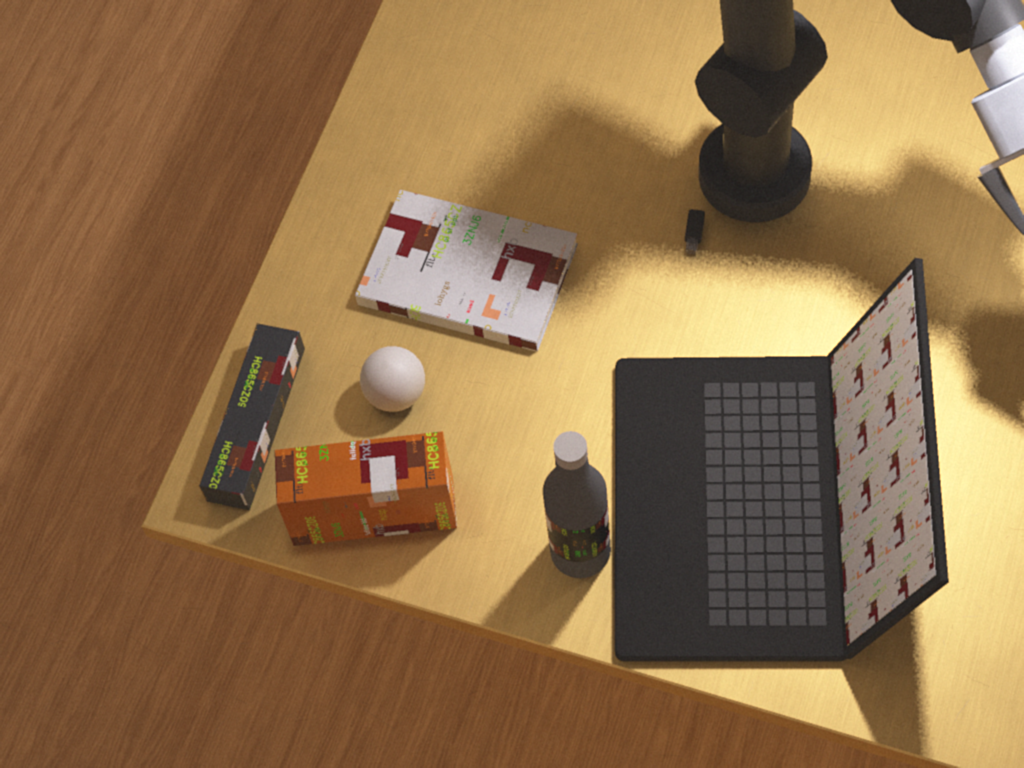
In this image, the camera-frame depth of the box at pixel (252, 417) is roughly 6.8 ft.
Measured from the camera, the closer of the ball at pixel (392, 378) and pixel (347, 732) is the ball at pixel (392, 378).
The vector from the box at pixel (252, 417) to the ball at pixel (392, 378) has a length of 0.5 ft.
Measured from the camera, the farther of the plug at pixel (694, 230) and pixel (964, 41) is the plug at pixel (694, 230).
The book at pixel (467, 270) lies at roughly 7.0 ft from the camera.
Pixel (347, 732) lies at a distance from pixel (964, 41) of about 4.3 ft.
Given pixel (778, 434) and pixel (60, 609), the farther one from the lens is pixel (60, 609).
